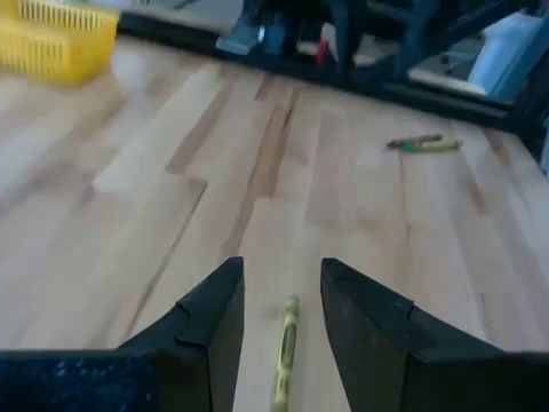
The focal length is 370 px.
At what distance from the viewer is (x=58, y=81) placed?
1.309 feet

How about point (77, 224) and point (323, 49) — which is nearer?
point (77, 224)

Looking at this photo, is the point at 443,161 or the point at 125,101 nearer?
the point at 125,101

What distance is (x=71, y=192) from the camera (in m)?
0.28

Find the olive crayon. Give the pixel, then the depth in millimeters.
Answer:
[283,355], 216 millimeters

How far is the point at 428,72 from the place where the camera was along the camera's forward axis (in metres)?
0.60

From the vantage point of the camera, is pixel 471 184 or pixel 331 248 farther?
pixel 471 184

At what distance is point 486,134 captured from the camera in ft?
1.68

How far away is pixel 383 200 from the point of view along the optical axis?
35.3 cm

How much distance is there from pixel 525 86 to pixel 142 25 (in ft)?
1.80

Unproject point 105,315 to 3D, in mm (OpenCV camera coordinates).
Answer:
(-99, 64, 210)

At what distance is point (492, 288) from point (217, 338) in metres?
0.29

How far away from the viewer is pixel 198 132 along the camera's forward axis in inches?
14.95

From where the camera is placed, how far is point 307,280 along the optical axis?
0.860 ft

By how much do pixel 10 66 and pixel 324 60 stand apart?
0.40 meters

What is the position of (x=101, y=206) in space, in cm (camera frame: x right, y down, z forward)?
(-13.2, 0.0, 27.4)

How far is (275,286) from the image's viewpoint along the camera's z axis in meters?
0.25

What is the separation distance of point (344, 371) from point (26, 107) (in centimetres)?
39.8
